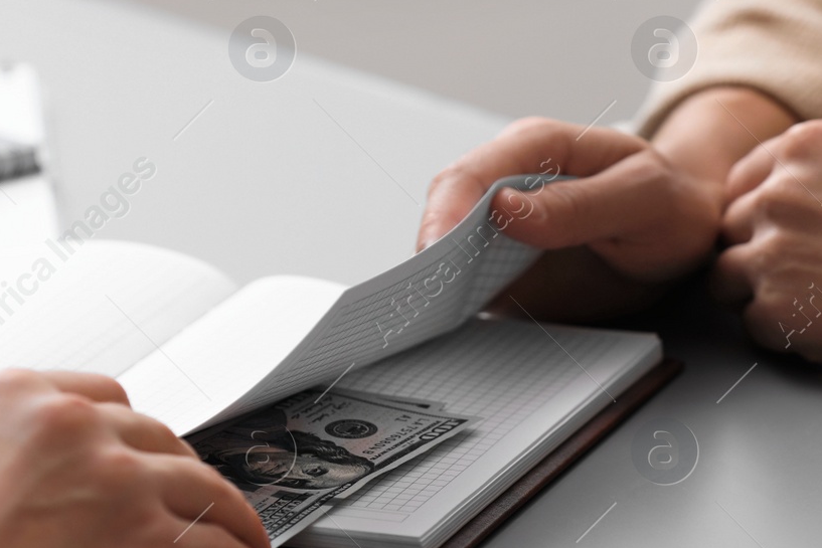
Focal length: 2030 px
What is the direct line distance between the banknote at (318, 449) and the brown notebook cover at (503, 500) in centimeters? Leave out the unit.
6.1
